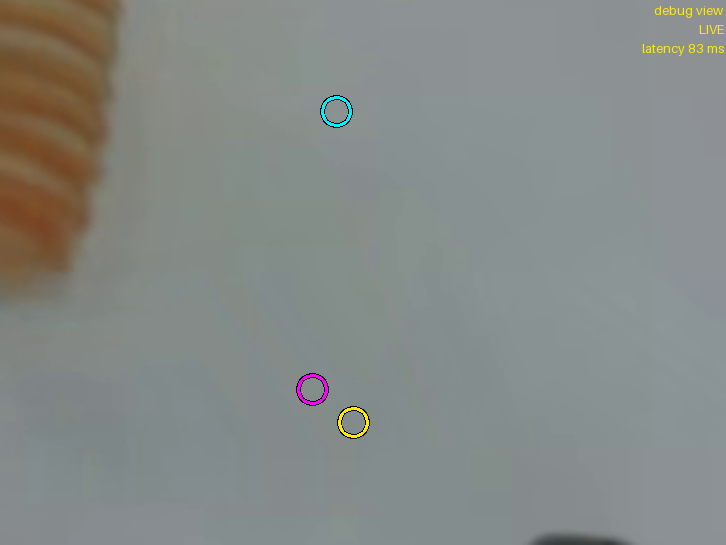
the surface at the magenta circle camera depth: 20.6 in
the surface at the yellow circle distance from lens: 20.6 in
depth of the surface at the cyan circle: 22.9 in
